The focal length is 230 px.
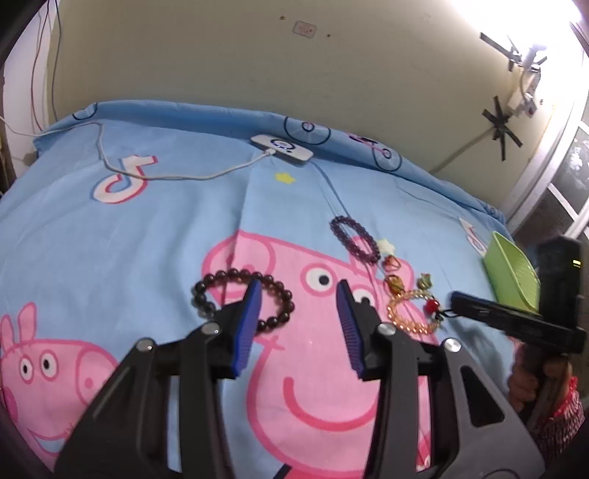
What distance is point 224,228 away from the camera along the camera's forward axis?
20.3 centimetres

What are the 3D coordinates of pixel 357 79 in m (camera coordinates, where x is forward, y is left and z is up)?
(0.311, -0.101, 0.260)

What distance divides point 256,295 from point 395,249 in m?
0.206

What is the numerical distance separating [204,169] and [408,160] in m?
0.370

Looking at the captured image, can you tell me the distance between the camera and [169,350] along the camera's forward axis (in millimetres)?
65

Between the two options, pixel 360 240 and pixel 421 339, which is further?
pixel 360 240

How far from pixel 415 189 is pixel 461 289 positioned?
0.224 metres

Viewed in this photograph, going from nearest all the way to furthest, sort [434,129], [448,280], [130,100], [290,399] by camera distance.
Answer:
[290,399] → [448,280] → [130,100] → [434,129]

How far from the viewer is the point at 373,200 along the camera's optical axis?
32.5 centimetres

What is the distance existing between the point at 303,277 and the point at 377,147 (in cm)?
30.7

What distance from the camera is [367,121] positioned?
1.206 ft

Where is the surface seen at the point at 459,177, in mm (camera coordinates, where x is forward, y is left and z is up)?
(457, -412, 143)

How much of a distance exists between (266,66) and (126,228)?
12.11 inches

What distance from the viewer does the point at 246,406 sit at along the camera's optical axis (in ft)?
0.352

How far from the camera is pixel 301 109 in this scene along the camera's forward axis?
0.346 meters

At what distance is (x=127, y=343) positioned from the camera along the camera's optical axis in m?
0.106

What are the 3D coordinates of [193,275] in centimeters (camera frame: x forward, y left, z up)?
(16.0, 8.0, -3.2)

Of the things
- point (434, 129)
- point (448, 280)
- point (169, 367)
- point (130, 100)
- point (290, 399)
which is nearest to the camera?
point (169, 367)

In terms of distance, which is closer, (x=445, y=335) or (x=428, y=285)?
(x=445, y=335)

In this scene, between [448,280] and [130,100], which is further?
[130,100]

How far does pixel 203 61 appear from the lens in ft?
0.866

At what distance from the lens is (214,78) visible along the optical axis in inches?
11.38

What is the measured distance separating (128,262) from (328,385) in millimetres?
179
